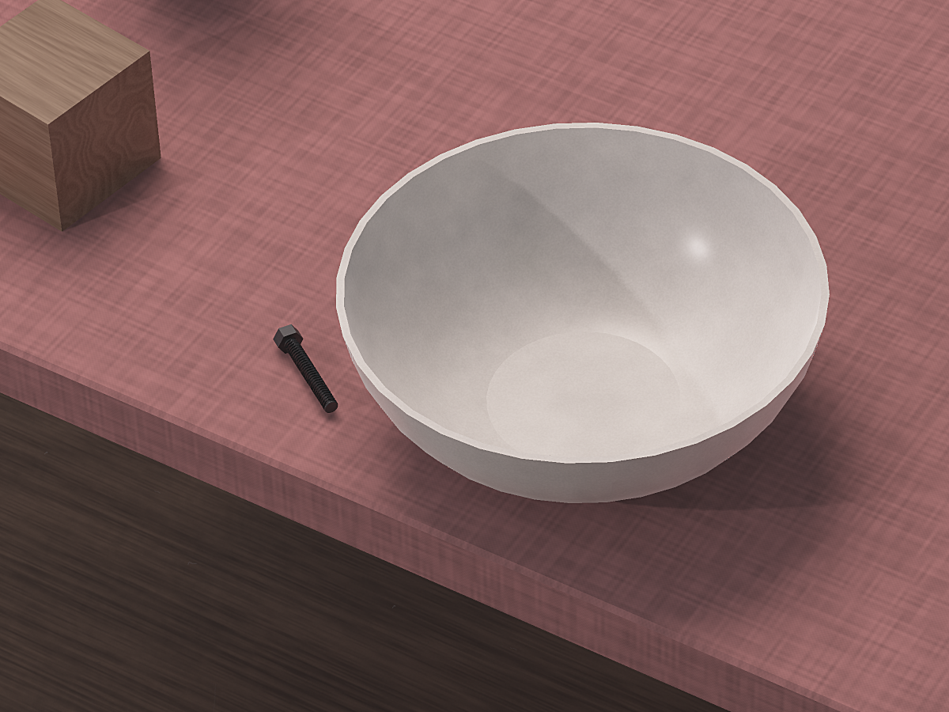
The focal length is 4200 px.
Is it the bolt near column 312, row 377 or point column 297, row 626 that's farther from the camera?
Point column 297, row 626.
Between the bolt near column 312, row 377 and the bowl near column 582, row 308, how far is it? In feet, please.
0.4 ft.
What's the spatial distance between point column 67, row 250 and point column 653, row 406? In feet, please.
0.8 ft.
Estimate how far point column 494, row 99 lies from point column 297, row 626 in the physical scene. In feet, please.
2.5 ft.
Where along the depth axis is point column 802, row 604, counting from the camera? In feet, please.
5.1 ft.
